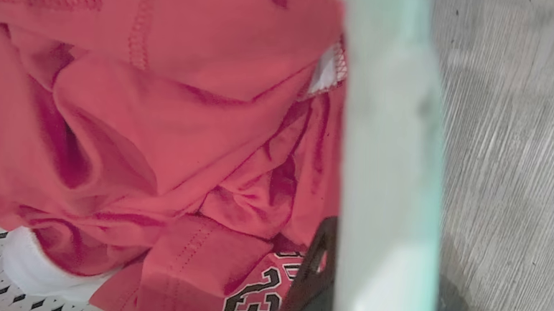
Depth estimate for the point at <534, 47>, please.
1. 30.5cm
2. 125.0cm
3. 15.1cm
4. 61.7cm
1.
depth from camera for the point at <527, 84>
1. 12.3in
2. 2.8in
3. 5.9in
1.
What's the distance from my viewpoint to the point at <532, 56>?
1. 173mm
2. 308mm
2.
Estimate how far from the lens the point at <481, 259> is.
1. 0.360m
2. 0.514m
1.
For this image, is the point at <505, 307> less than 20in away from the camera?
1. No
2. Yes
2.
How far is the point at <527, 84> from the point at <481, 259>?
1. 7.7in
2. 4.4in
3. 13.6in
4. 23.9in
1.
